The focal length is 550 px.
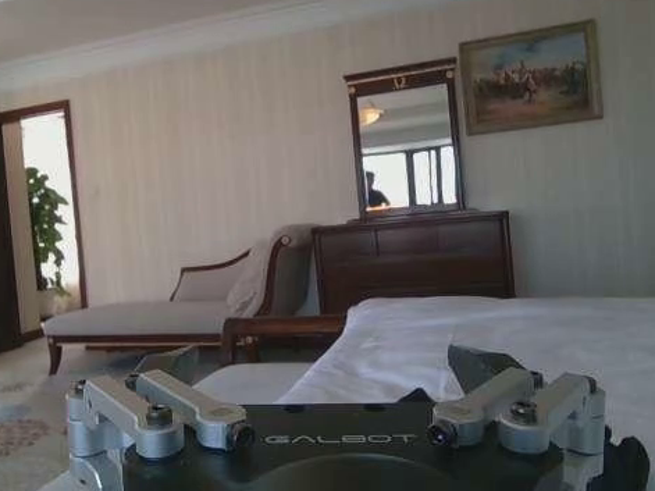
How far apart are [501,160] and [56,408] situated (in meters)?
3.030

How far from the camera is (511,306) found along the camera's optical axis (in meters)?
1.535

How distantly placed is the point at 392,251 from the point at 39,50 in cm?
324.4

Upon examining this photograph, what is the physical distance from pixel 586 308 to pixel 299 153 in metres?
2.691

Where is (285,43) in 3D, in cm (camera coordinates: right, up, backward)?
(-29.8, 143.1, -383.6)

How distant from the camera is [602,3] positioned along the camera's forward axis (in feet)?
10.990

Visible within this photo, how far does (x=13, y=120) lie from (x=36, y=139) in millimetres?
244

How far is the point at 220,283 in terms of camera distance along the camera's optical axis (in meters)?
3.915

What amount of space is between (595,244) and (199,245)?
269.2 cm

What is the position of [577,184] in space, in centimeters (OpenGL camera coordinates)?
(153.9, 37.9, -345.7)

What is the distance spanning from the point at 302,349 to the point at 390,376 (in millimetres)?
2597

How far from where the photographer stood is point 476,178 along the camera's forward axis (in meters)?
3.601

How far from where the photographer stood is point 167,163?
4.120 m

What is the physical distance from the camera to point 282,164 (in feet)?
12.809

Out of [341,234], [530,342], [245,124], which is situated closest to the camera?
[530,342]

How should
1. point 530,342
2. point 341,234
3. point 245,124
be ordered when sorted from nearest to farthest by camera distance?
1. point 530,342
2. point 341,234
3. point 245,124

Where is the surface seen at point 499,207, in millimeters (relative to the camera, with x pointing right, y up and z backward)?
(1098, 241, -3569)

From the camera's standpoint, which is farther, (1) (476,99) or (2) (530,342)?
(1) (476,99)

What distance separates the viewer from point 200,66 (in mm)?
4001

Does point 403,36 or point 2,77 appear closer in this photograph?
point 403,36

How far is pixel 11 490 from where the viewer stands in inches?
78.80

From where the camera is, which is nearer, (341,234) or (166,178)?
(341,234)

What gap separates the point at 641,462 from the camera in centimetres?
56.1
